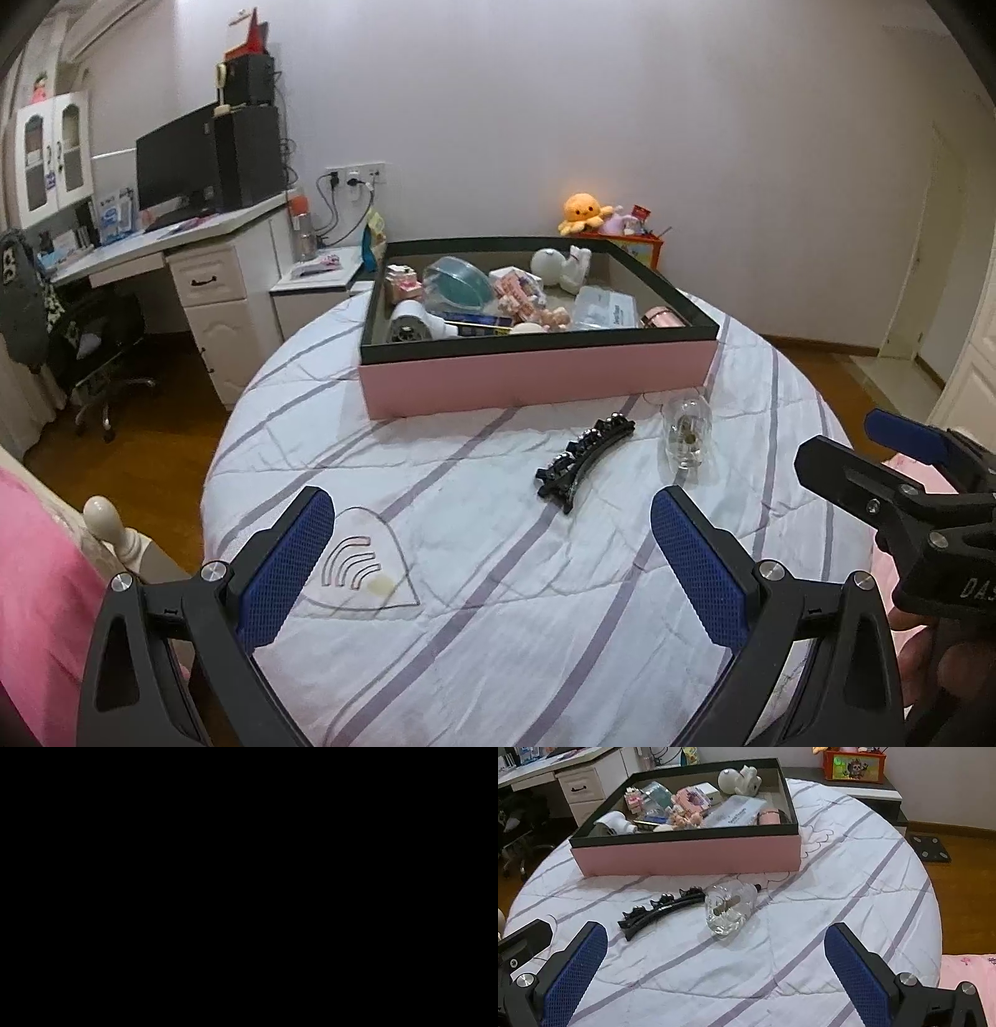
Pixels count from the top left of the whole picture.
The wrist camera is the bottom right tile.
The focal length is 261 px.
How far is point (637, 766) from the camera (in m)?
1.504
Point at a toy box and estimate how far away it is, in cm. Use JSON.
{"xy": [854, 765], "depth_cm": 111.3}
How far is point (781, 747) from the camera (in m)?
1.373
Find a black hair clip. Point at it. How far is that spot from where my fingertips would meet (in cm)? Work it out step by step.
Where the fingertips would meet: pixel (716, 923), depth ≈ 12.9 cm
Black hair clip: pixel (659, 908), depth ≈ 25.1 cm
Ahead = object depth - fingertip depth = 25.1 - 12.9 = 12.2 cm
Right of the fingertips ≈ -5.4 cm
Down from the fingertips ≈ 2.0 cm
Distance = sqrt(ahead^2 + right^2 + down^2) = sqrt(12.2^2 + (-5.4)^2 + 2.0^2) = 13.5 cm
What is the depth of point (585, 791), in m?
1.247
